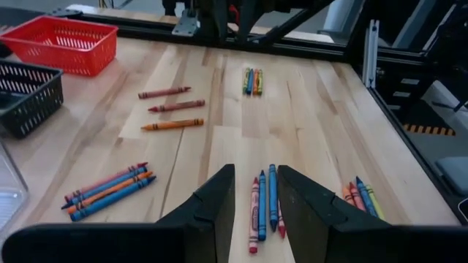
Prompt: To slip past the blue crayon @ <106, 201> without contact, should the gripper travel along the right or left part of the frame? Return JSON.
Response: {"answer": "right"}

Prompt: To swap the places of the orange crayon @ <189, 123> and the blue crayon @ <106, 201>, which way in the image must the orange crayon @ <189, 123> move, right or left? Return JSON.
Response: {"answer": "left"}

Prompt: If a loop walks image rows from top to bottom, which of the orange crayon @ <189, 123> or the blue crayon @ <106, 201> does it hit first? Return JSON.
Response: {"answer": "the orange crayon"}

